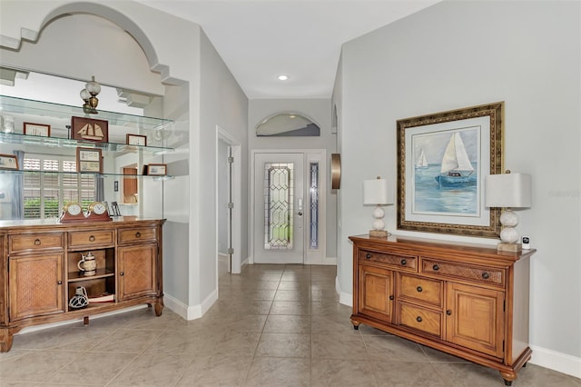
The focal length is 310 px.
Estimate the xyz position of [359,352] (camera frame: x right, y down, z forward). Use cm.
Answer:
(56, 130, 249)

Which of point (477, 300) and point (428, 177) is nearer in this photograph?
point (477, 300)

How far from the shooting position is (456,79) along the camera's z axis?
2734 millimetres

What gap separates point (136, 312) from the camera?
10.9ft

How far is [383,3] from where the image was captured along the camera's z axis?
2879 millimetres

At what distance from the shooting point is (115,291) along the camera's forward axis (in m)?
2.94

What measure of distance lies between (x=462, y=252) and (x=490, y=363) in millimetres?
779

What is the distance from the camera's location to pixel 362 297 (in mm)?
2889

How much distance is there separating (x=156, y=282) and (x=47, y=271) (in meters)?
0.93

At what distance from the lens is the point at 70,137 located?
272 cm

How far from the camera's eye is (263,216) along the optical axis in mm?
5680

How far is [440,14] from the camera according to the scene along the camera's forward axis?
2832mm

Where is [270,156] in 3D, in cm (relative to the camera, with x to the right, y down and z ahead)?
(-38, -68, 567)

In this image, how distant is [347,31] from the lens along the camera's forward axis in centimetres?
340

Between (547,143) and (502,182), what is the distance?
495mm

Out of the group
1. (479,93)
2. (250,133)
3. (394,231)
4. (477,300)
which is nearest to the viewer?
(477,300)

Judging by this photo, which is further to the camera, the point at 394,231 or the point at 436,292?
the point at 394,231

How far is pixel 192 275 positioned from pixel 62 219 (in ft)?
4.25

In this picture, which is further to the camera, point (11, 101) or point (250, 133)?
point (250, 133)

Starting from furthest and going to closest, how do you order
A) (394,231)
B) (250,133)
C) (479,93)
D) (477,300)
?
(250,133) > (394,231) > (479,93) > (477,300)

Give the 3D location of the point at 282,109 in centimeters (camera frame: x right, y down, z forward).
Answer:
(-14, -156, 566)

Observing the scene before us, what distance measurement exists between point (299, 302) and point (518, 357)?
2110 mm

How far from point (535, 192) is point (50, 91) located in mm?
4333
